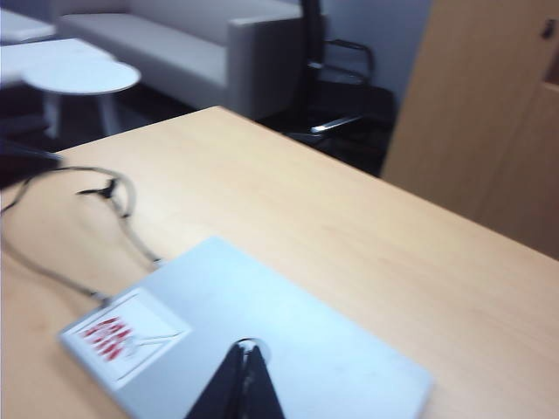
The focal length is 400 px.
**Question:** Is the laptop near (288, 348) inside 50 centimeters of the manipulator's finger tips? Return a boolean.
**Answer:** True

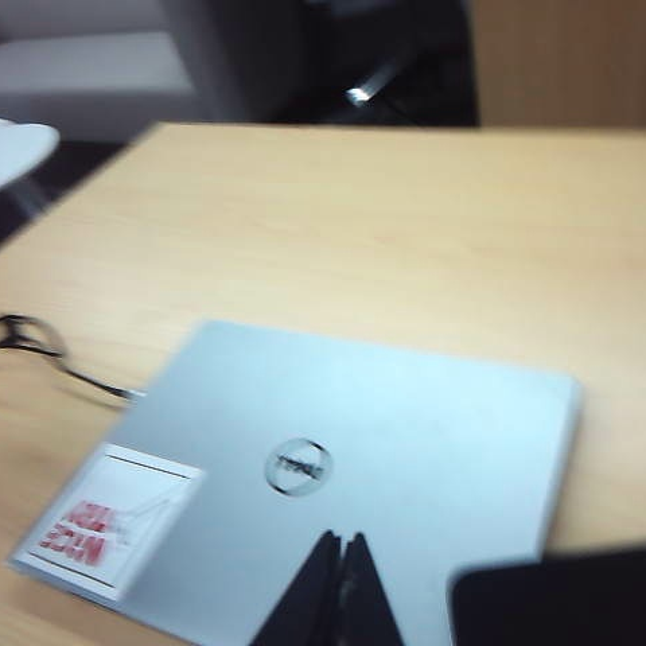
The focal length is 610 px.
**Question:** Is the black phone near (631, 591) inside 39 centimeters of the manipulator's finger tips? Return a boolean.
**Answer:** True

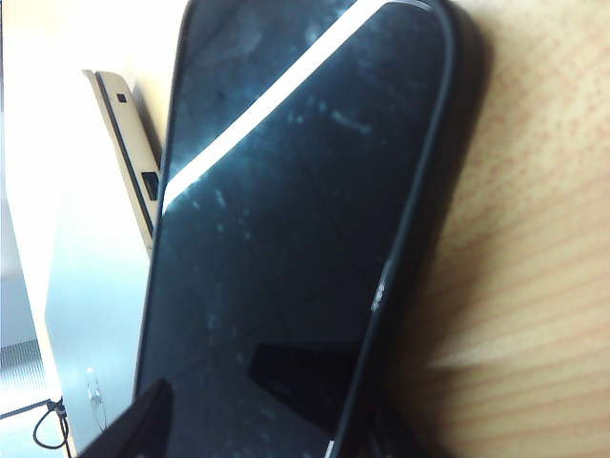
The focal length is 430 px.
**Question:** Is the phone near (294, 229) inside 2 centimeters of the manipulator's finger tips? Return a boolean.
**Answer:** False

